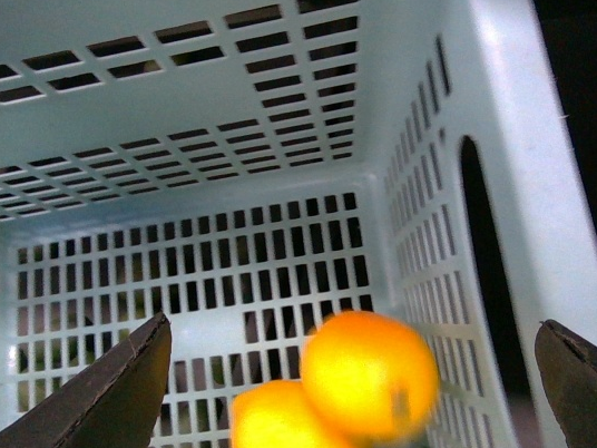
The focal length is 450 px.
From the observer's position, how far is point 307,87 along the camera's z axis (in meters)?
0.227

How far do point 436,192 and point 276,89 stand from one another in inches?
3.73

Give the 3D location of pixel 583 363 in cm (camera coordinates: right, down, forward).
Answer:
(5.4, 2.7, 8.1)

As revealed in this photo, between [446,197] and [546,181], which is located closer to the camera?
[546,181]

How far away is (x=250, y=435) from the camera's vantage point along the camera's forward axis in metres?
0.238

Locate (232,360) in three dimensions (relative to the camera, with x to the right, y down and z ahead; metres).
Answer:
(-0.047, 0.098, 0.318)

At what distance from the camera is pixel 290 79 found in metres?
0.223

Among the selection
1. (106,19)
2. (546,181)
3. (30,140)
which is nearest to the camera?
(546,181)

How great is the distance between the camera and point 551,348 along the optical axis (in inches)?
3.63

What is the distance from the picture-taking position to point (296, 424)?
0.230 meters

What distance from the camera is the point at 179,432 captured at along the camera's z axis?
314mm

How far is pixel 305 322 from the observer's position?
0.314 meters

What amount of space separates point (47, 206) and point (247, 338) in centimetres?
17.4

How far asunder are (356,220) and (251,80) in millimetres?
143

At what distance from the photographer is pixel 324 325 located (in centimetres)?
22.8

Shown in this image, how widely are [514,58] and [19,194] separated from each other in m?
0.308

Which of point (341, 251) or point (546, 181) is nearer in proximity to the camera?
point (546, 181)

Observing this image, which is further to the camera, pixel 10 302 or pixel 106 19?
pixel 10 302

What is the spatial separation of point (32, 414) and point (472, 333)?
16.0cm

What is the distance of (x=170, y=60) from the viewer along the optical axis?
19.7cm

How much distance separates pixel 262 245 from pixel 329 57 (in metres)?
0.160

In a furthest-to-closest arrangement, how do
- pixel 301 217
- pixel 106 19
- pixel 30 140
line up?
pixel 301 217 > pixel 30 140 > pixel 106 19

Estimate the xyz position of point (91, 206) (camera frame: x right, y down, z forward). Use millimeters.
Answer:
(-153, -13, 335)
